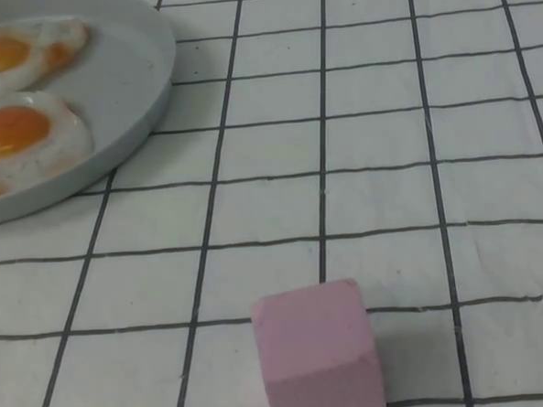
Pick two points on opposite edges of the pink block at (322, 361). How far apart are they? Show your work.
Real size ~ 3.4 cm
Opposite edges: (262, 375), (376, 349)
Apparent size = sqrt((376 - 262)**2 + (375 - 349)**2) = 117 px
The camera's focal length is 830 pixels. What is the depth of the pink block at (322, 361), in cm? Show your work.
Depth = focal length * real size / apparent size = 830 * 3.4 / 117 = 24.1 cm
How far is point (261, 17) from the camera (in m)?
0.456
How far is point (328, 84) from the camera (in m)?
0.403
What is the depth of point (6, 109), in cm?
40.2
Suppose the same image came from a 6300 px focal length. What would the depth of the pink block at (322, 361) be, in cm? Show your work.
Depth = focal length * real size / apparent size = 6300 * 3.4 / 117 = 183.1 cm
